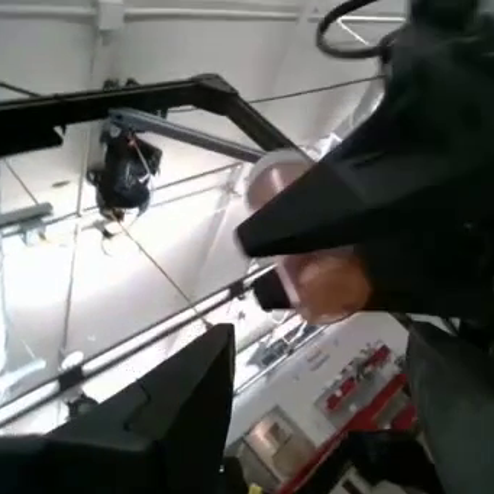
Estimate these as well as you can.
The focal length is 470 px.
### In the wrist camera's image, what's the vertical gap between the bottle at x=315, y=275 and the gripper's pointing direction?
0.5 centimetres up

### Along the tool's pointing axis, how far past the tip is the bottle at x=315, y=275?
3.0 centimetres

